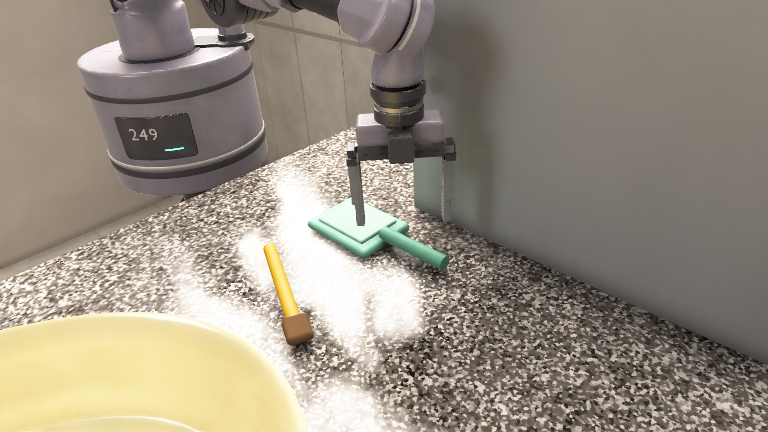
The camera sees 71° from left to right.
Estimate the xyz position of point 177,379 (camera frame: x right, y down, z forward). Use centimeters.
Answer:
(-21.4, 16.9, 55.3)

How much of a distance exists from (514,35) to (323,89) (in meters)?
1.761

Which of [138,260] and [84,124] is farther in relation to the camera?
[84,124]

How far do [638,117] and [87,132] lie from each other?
2.376m

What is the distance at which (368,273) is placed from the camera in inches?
30.49

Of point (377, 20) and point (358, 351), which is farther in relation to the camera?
point (358, 351)

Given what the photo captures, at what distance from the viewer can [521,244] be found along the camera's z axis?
0.782m

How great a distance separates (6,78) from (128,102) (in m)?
1.474

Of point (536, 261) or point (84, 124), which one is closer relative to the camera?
point (536, 261)

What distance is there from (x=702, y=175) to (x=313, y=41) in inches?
75.34

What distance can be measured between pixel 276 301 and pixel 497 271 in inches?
12.33

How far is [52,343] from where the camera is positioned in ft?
1.793

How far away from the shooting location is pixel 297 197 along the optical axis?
0.969 metres

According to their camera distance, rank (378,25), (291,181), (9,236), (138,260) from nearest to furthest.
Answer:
(378,25)
(138,260)
(291,181)
(9,236)

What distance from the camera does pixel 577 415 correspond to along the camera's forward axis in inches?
21.97

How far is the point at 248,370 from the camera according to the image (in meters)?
0.497

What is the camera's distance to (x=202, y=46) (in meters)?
1.100

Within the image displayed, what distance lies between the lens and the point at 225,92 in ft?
3.502

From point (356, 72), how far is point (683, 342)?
1720 mm

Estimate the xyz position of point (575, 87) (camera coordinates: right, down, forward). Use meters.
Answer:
(0.222, -0.149, 0.619)

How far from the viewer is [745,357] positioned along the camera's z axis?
24.02 inches

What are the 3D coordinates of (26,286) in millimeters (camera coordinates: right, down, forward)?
(-530, 104, 792)

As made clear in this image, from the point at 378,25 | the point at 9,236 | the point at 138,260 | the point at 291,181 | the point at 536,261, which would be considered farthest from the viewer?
the point at 9,236
